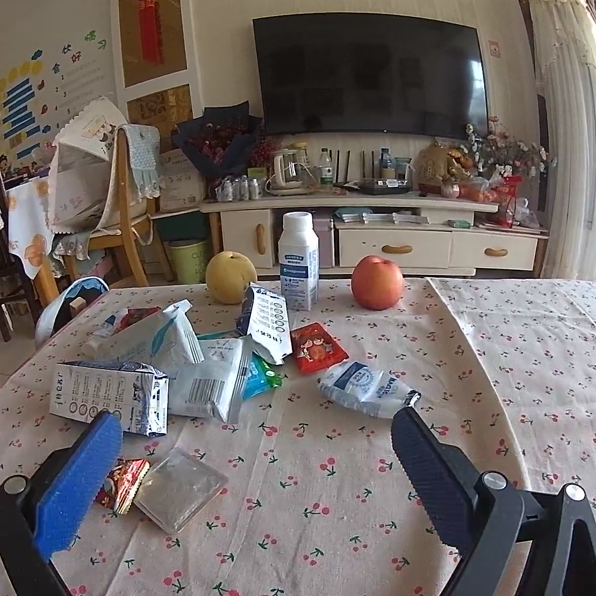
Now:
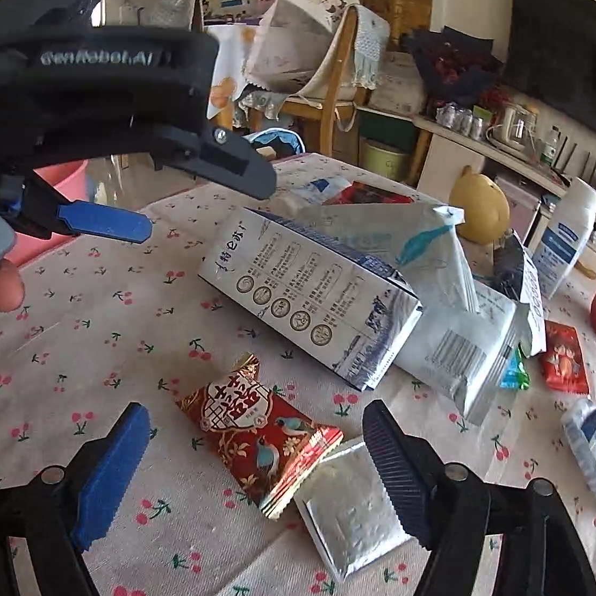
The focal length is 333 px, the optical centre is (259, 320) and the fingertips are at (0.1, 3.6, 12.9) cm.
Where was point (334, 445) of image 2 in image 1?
[145, 468]
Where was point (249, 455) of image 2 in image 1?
[100, 488]
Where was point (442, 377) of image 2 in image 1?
[199, 408]
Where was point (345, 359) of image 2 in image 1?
[132, 423]
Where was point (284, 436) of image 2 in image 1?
[112, 471]
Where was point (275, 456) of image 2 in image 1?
[112, 482]
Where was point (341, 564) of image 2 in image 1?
[170, 524]
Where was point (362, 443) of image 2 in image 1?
[161, 462]
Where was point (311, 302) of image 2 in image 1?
[106, 402]
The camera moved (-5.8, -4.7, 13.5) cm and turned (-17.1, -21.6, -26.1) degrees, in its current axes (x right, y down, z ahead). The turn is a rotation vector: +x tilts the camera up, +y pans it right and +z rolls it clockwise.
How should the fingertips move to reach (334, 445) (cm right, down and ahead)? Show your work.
Match in image 1: (145, 468)
Lens distortion: noticeable, but triangulation still works here
With the camera's turn undone = (145, 468) rotated by (17.1, 21.6, 26.1) degrees = (249, 327)
Disparity in y = 327 − 445 = -118 px
Pixels from centre = 327 − 320 = 7 px
Depth = (focal length × move down − pixels from centre × move ahead) / disparity = (333 × (-4.7) − 7 × 13.5) / (-118) = (-1565.1 − 94.5) / (-118) = -1659.6 / (-118) = 14.1 cm
Right of the camera ≈ 3.4 cm
Down from the camera ≈ 5.7 cm
From the fingertips = (right, down, depth) − fingertips = (3.4, 5.7, 14.1) − (0.1, 3.6, 12.9) = (3.3, 2.1, 1.2) cm
Between the fingers? no
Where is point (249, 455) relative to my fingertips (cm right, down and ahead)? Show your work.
Match in image 1: (100, 488)
Lens distortion: too large to triangulate
Depth ≈ 13.6 cm
Right of the camera ≈ -0.4 cm
Down from the camera ≈ 5.9 cm
From the fingertips = (right, down, depth) − fingertips = (-0.4, 5.9, 13.6) − (0.1, 3.6, 12.9) = (-0.5, 2.3, 0.7) cm
Between the fingers? no
